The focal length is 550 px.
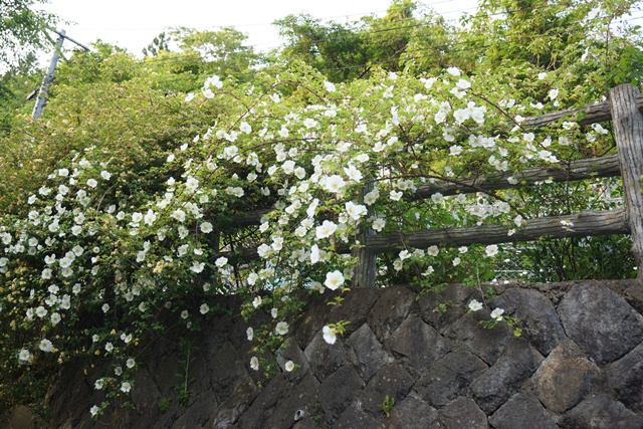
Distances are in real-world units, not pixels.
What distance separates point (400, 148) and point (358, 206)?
1.65 feet

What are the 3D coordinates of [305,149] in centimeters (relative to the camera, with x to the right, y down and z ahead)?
(-9, -39, 329)

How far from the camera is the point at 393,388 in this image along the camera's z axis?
8.79 ft

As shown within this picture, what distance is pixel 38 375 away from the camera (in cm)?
438

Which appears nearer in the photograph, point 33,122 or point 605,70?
point 605,70

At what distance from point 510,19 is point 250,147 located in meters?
6.88

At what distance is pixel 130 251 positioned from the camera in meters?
3.24

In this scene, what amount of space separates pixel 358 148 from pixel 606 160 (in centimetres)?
124

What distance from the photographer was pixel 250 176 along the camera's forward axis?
340 cm

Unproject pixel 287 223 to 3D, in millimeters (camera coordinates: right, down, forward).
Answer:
(-179, 48, 2916)

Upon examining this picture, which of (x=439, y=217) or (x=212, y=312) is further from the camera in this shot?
(x=212, y=312)

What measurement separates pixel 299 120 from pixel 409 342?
1.46 metres

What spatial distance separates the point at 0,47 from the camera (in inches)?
302

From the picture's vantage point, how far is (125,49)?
16000mm

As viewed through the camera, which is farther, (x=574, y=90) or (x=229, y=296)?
(x=229, y=296)

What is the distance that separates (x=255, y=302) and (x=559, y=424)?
154 cm

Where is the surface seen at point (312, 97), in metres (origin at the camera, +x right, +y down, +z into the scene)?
(-0.06, -0.80, 3.76)

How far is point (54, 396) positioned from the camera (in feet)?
14.2

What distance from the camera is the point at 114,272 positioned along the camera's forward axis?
11.8 ft

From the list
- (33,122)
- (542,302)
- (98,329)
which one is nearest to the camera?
(542,302)

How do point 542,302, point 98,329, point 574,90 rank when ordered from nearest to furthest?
1. point 542,302
2. point 574,90
3. point 98,329

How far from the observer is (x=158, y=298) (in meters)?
3.45

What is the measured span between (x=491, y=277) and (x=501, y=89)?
101cm
